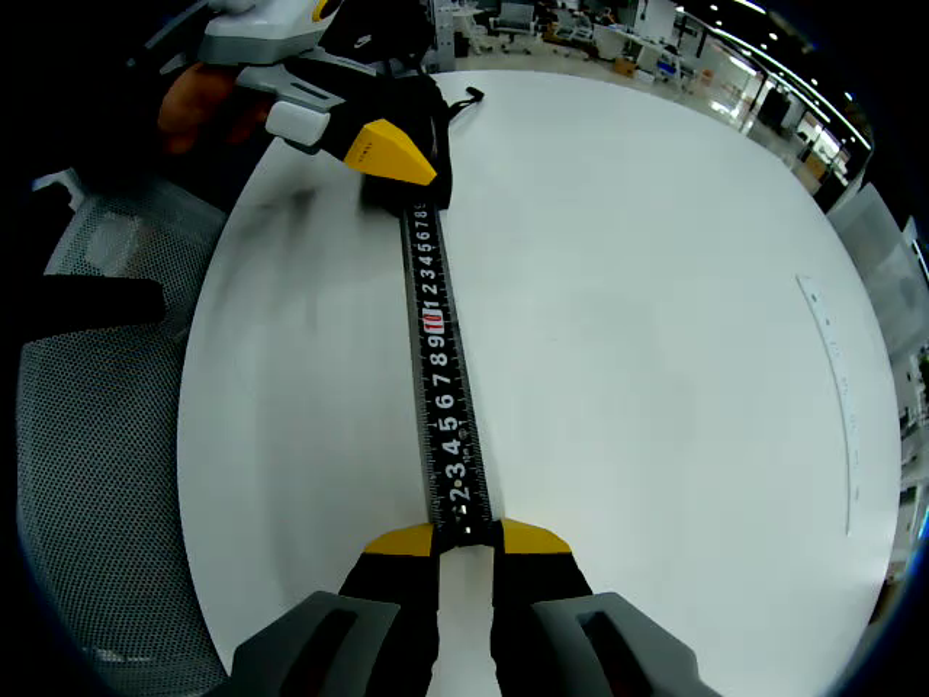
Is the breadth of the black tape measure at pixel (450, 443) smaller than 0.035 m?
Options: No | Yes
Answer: Yes
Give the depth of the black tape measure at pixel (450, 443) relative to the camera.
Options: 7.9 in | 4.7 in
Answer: 4.7 in
